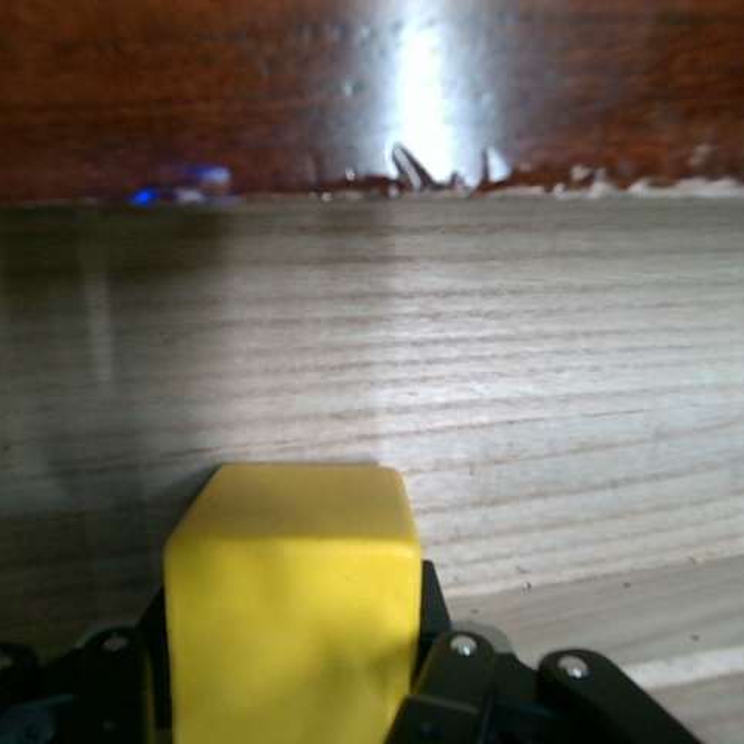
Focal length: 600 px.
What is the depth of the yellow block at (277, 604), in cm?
11.6
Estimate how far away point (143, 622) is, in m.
0.13
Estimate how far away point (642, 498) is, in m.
0.19
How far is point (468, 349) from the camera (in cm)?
16.7
